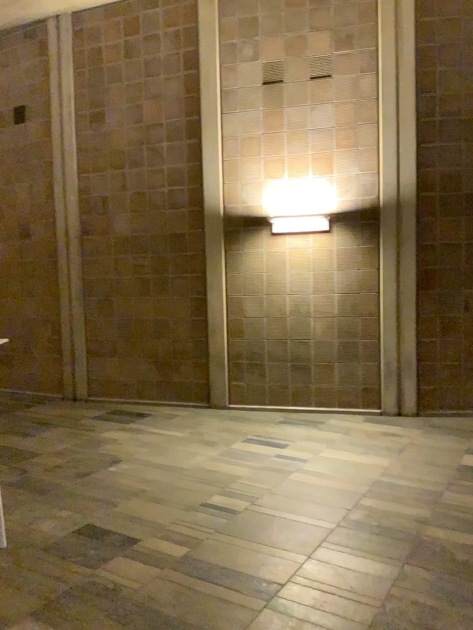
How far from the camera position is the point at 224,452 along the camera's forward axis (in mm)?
4445

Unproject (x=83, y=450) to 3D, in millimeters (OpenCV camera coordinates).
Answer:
(-1309, 1229, 4516)

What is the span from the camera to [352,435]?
15.6ft

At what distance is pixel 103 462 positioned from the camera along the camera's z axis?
13.8ft

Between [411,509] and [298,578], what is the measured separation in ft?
3.56

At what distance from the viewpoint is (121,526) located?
124 inches

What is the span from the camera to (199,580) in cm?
256

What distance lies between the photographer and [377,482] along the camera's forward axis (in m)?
3.72

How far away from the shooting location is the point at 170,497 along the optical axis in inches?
140

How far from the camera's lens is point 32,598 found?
2447mm

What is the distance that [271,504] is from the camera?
134 inches

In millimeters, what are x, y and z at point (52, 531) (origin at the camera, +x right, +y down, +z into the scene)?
(-1084, 1320, 3090)

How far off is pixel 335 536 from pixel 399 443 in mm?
1768

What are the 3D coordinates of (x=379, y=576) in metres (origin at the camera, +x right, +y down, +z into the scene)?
(0.70, 1.31, 2.56)
